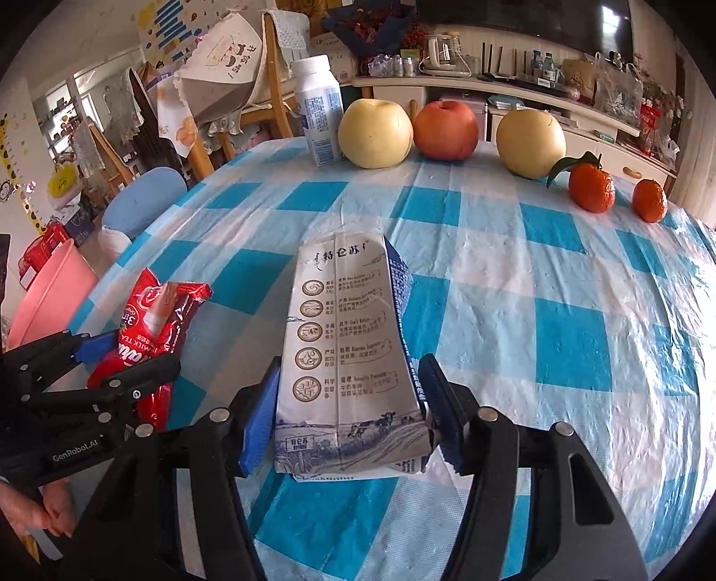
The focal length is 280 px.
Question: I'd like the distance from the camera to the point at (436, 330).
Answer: 14.2 cm.

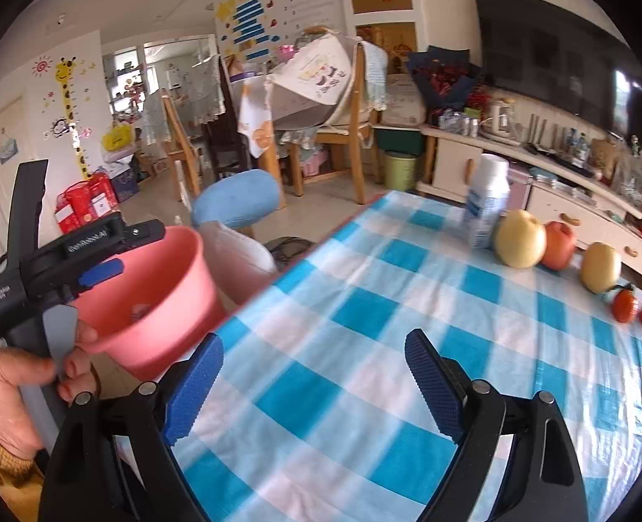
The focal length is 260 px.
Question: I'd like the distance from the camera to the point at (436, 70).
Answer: 99.2 cm.

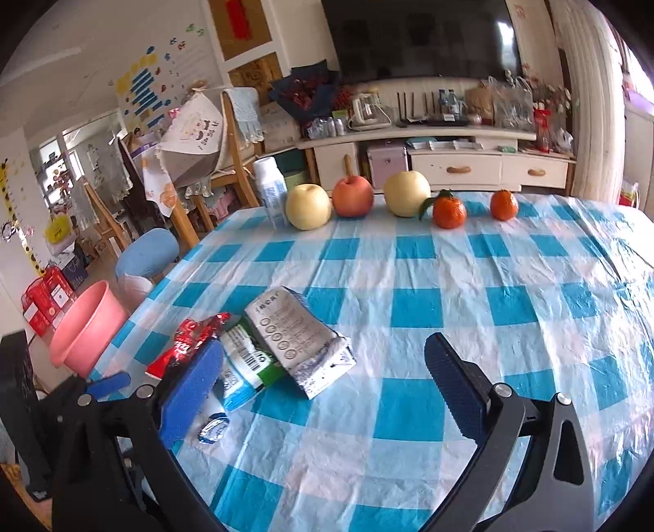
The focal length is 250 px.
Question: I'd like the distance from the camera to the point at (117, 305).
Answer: 38.0 cm.

